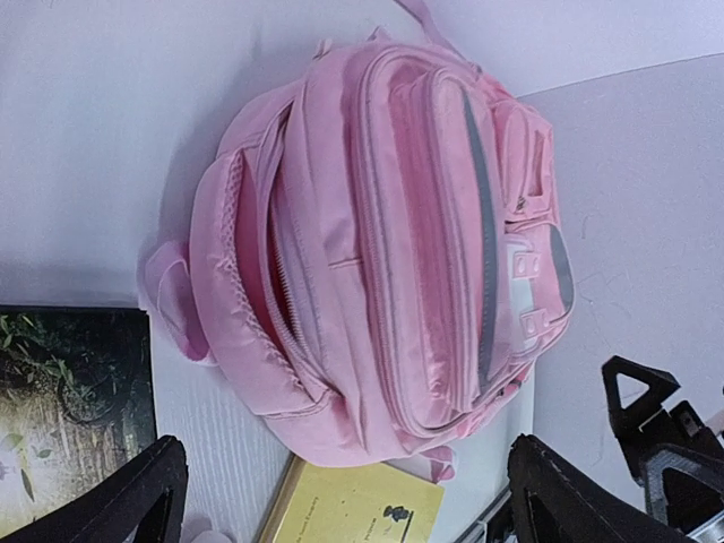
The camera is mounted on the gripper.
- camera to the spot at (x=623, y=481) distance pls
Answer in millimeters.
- 536 millimeters.
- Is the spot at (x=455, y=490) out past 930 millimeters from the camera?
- No.
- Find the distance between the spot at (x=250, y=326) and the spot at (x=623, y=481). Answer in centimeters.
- 78.4 centimeters.
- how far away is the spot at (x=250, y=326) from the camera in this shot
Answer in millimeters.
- 171 millimeters.
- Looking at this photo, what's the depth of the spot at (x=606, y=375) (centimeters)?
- 22.8 centimeters.
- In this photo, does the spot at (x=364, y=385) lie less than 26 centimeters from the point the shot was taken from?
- Yes.
